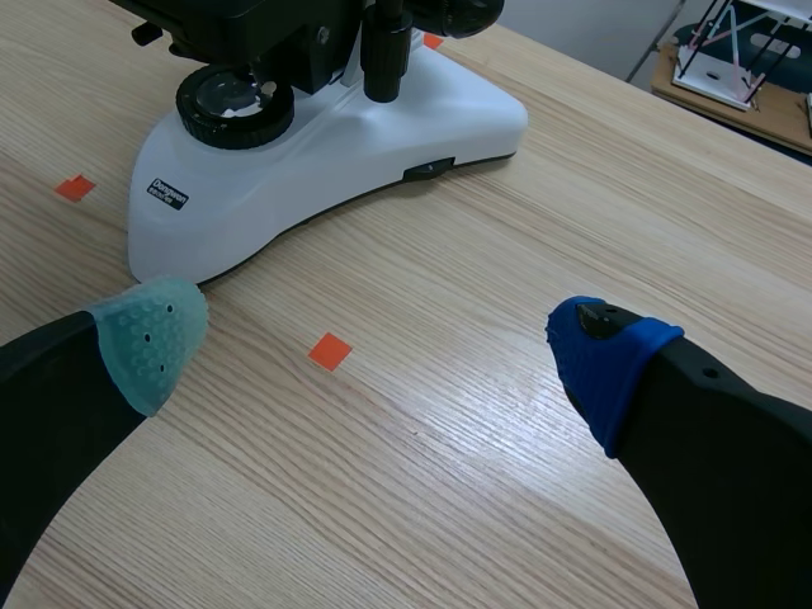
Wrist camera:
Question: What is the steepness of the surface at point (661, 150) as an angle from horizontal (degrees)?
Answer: 0

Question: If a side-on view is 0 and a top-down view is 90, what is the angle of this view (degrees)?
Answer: 60

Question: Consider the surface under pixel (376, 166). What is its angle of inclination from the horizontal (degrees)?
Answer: 88

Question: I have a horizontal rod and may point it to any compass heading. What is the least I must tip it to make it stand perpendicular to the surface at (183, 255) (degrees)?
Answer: 22

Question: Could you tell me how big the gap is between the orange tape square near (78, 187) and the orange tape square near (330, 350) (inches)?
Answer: 7.7

